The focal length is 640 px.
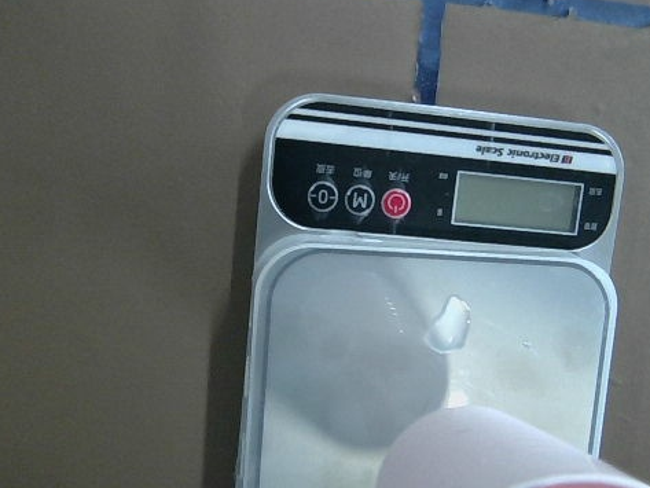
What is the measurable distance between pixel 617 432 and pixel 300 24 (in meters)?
0.235

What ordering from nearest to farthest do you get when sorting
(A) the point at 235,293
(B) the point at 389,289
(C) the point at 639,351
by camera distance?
1. (B) the point at 389,289
2. (A) the point at 235,293
3. (C) the point at 639,351

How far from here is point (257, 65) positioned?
25.7 cm

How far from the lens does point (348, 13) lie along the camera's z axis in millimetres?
260

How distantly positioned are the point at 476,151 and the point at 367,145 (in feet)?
0.144

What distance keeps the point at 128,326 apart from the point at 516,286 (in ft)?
0.514

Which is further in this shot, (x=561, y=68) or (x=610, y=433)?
(x=610, y=433)

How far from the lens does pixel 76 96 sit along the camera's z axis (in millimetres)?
250

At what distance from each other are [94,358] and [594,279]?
20.4cm

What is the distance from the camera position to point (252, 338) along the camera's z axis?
237mm

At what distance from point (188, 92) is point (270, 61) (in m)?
0.035

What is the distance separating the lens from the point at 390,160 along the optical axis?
0.249 m

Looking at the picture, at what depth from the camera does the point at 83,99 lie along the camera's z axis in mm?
251

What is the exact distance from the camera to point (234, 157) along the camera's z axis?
261mm

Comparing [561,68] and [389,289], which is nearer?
[389,289]

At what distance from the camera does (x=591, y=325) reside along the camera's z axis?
254 millimetres

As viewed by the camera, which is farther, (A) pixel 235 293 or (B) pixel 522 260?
(A) pixel 235 293

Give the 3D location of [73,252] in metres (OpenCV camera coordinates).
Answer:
(-0.100, 0.003, 0.257)

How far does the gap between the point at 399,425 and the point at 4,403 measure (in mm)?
159

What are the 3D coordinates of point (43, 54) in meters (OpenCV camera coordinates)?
(-0.107, -0.072, 0.247)

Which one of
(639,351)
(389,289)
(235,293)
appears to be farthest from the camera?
(639,351)

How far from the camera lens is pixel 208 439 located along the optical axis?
273 millimetres

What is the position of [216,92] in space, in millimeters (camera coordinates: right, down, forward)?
(-43, -60, 257)
